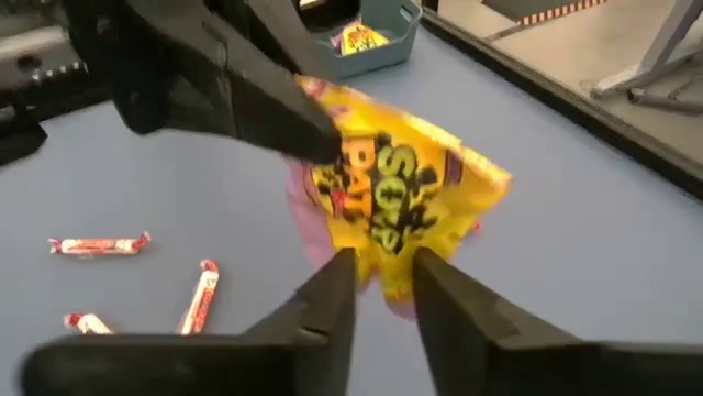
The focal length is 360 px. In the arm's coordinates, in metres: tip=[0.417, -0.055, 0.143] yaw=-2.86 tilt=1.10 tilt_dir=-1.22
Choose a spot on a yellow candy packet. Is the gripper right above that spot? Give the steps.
Yellow candy packet: pixel (393, 201)
Going straight down, the gripper lands at: (388, 259)
Gap right in the picture ≈ 0.003 m
Gap up in the picture ≈ 0.005 m
Picture right, in the arm's axes = (cos(yaw), sin(yaw)) = (cos(-2.86), sin(-2.86)) = (-0.961, -0.278)
Picture up, in the arm's axes = (-sin(yaw), cos(yaw)) = (0.278, -0.961)
Move = gap right × picture right + gap up × picture up = 0.003 × (-0.961, -0.278) + 0.005 × (0.278, -0.961) = (-0.001, -0.006) m
Target = tip + move = (0.417, -0.055) + (-0.001, -0.006) = (0.416, -0.061) m
Length of the move = √((-0.001)² + (-0.006)²) = 0.006 m
Lined up (within 0.02 m)? 0.006 < 0.02, so yes
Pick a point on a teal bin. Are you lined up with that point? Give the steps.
Teal bin: pixel (369, 59)
Going straight down, the gripper lands at: (388, 259)
Gap right in the picture ≈ -0.008 m
Gap up in the picture ≈ 0.361 m
Picture right, in the arm's axes = (cos(yaw), sin(yaw)) = (cos(-2.86), sin(-2.86)) = (-0.961, -0.278)
Picture up, in the arm's axes = (-sin(yaw), cos(yaw)) = (0.278, -0.961)
Move = gap right × picture right + gap up × picture up = -0.008 × (-0.961, -0.278) + 0.361 × (0.278, -0.961) = (0.108, -0.345) m
Target = tip + move = (0.417, -0.055) + (0.108, -0.345) = (0.525, -0.400) m
Length of the move = √(0.108² + (-0.345)²) = 0.362 m
Lined up (within 0.02 m)? 0.362 ≥ 0.02, so no
